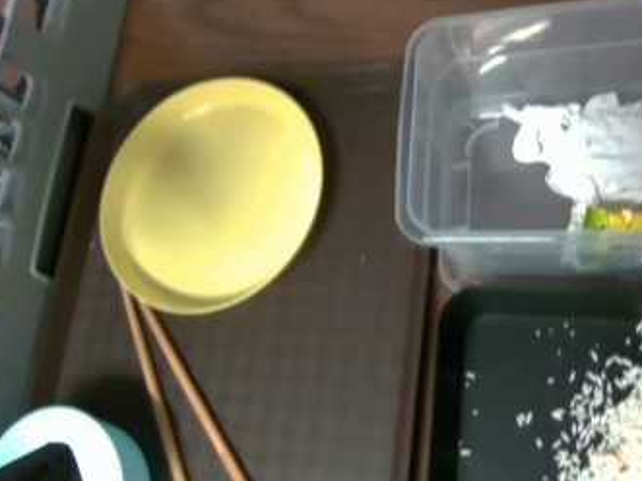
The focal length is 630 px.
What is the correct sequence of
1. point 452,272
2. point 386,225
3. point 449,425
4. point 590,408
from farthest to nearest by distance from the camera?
1. point 386,225
2. point 452,272
3. point 449,425
4. point 590,408

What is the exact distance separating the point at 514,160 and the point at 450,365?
0.464ft

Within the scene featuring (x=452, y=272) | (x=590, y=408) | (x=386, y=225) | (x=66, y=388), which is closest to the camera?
(x=590, y=408)

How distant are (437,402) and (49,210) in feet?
1.115

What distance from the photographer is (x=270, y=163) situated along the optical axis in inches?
19.07

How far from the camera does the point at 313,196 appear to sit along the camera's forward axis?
0.453 meters

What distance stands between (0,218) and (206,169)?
15.2 cm

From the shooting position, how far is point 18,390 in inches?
19.16

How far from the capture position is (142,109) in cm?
54.7

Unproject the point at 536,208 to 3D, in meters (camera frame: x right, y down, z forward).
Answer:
(0.139, -0.021, 0.396)

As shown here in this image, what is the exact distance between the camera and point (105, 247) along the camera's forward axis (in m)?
0.500

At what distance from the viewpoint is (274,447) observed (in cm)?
41.6

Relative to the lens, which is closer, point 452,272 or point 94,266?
point 452,272

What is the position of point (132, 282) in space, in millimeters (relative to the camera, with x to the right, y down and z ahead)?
(-139, 32, 486)

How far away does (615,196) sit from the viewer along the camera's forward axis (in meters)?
0.363

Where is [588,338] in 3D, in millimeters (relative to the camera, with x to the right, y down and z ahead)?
(162, 59, 363)

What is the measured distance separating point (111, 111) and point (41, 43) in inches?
2.79

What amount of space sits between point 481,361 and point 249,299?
17.2 cm

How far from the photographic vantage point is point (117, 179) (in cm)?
51.6

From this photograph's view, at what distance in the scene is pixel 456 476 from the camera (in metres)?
0.368

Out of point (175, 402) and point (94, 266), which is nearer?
point (175, 402)

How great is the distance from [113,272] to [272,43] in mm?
222
